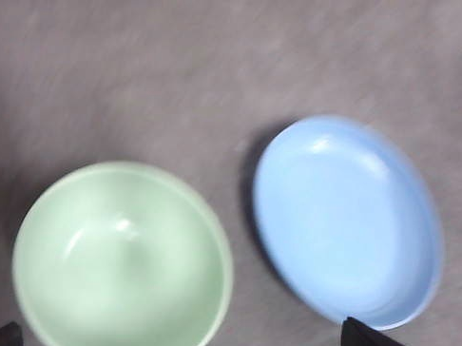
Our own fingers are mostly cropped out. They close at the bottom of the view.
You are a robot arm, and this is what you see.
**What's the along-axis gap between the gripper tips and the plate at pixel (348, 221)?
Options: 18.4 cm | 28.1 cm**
28.1 cm

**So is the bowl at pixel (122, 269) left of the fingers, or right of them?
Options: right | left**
left

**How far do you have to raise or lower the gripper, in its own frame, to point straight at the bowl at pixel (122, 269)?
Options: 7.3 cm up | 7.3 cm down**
7.3 cm down

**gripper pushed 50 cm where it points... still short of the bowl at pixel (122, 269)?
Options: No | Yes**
No

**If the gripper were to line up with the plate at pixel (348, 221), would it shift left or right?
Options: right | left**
right

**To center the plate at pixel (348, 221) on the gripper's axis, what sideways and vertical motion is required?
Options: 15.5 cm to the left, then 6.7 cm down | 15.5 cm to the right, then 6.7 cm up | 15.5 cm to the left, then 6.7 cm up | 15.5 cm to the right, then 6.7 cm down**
15.5 cm to the right, then 6.7 cm down

